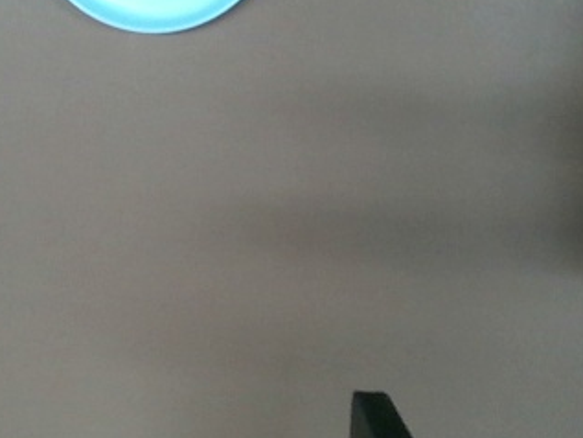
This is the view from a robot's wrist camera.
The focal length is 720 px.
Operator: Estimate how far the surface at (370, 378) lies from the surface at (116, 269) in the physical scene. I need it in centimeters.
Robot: around 22.9 centimeters
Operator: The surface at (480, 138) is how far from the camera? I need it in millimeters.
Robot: around 570 millimeters
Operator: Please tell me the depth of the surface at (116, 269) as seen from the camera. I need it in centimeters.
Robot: around 56.7 centimeters
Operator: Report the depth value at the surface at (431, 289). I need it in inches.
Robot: around 23.7 inches
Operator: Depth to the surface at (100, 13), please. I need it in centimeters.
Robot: around 49.6 centimeters
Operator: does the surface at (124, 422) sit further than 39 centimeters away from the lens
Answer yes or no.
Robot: yes
